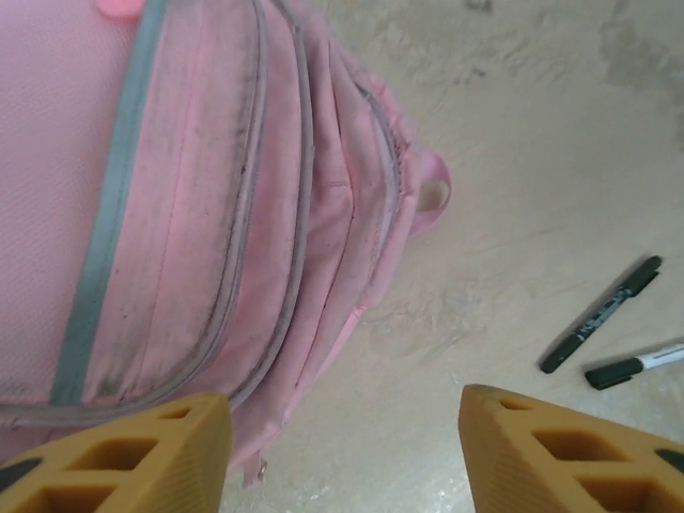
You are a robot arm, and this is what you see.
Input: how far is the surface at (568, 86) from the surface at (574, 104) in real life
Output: Roughly 1.8 cm.
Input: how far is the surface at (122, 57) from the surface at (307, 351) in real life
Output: Roughly 15.7 cm.
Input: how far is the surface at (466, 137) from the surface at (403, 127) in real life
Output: Roughly 11.0 cm.
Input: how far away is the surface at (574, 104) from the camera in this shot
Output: Roughly 35.3 cm.
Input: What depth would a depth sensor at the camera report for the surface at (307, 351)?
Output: Roughly 18.5 cm.
